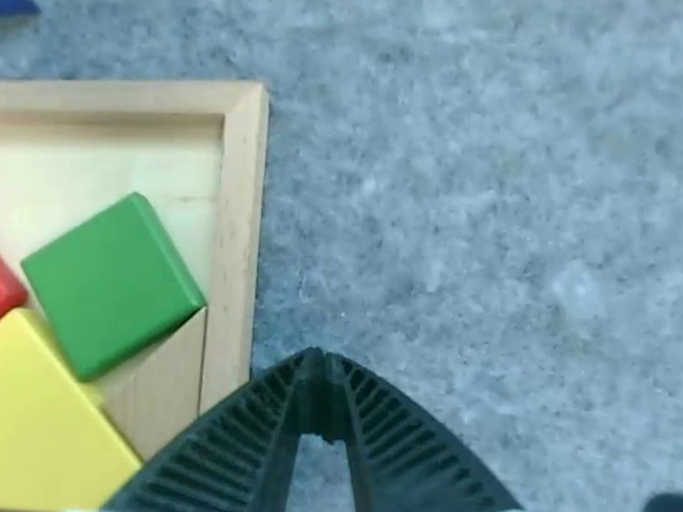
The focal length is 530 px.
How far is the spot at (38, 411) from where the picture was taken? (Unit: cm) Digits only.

13.2

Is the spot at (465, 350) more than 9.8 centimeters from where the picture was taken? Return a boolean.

True

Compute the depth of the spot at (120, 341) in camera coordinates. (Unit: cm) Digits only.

13.2

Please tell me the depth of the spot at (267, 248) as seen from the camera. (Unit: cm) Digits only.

14.2

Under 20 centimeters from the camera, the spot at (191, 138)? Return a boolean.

True

